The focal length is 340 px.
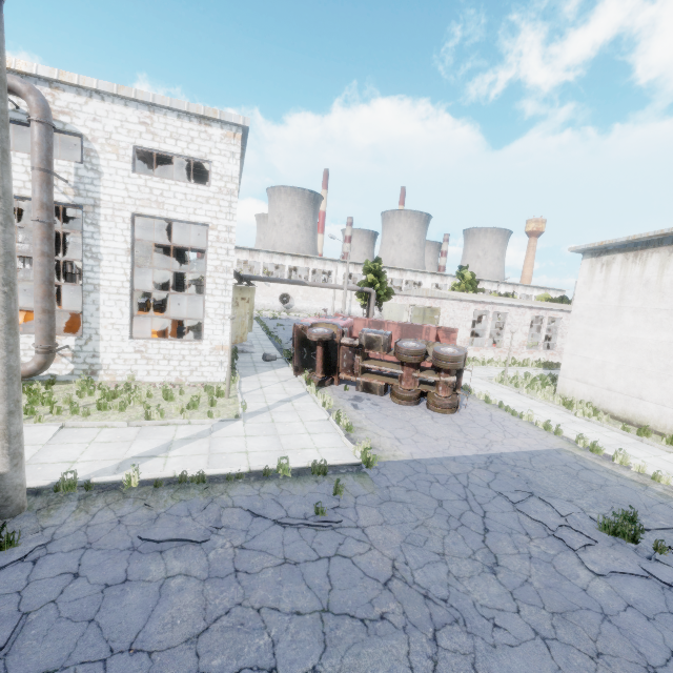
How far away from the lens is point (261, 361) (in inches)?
803

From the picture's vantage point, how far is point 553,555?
21.6ft

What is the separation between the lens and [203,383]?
14.8 metres

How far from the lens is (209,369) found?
15.3 m

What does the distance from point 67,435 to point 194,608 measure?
705cm

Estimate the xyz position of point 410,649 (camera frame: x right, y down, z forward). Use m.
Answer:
(1.00, 4.23, 4.55)

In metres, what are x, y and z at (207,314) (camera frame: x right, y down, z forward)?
(-5.69, -0.95, 14.87)

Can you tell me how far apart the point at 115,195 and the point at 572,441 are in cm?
1988

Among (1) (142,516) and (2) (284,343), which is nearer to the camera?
(1) (142,516)

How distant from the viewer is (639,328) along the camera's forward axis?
1505 centimetres

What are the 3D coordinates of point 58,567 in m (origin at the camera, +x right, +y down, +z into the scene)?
(-4.33, 3.60, 5.24)

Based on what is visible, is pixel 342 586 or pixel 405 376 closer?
pixel 342 586

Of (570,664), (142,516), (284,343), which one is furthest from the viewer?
(284,343)

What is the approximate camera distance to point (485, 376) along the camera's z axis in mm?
21703

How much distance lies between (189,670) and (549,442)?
12608 millimetres

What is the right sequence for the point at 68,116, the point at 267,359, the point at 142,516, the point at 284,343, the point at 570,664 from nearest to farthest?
the point at 570,664 < the point at 142,516 < the point at 68,116 < the point at 267,359 < the point at 284,343

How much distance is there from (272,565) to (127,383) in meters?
10.8

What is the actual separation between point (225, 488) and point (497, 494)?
668cm

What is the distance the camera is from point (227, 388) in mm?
13289

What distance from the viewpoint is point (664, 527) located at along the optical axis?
7707mm

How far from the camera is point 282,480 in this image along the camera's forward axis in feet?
26.9

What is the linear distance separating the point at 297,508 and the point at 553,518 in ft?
19.0

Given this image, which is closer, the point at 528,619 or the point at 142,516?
the point at 528,619
